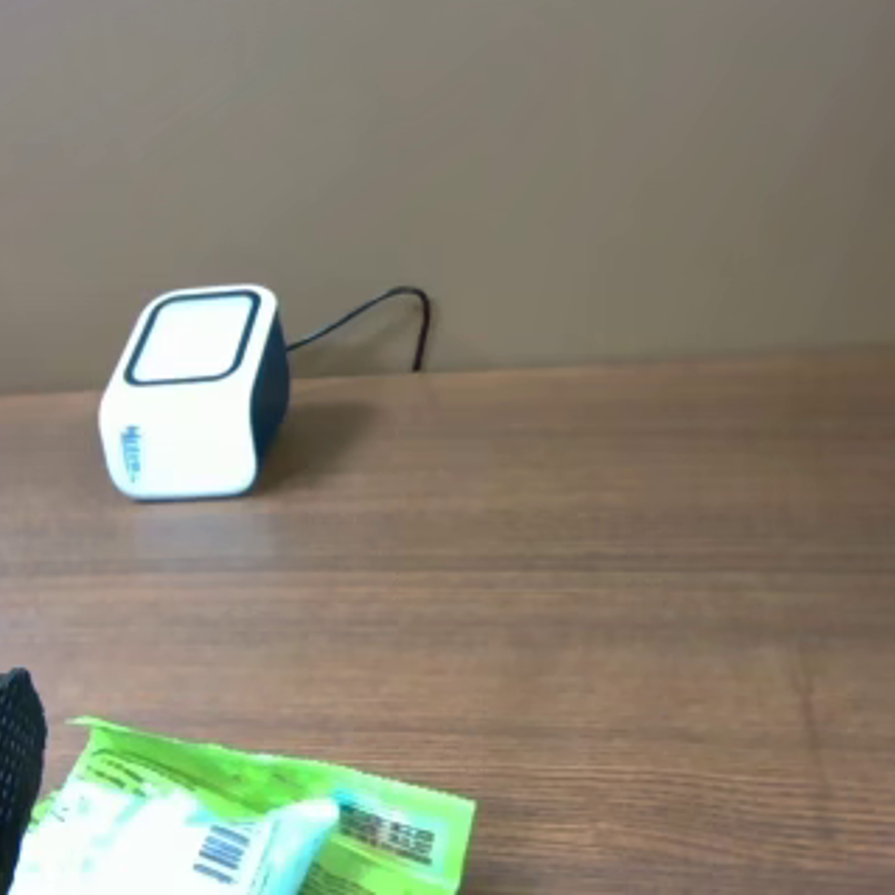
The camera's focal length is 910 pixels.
From the camera's view, to catch the green packet at [391, 854] before it topples sideways into the white box-shaped scanner, put the support on its left or right side? Answer: left
Which side of the frame should the arm head for if it wants to avoid the white box-shaped scanner: right or left? Answer: right
To touch the white box-shaped scanner, would the camera have to travel farther than the green packet at [391, 854] is from it? Answer: yes
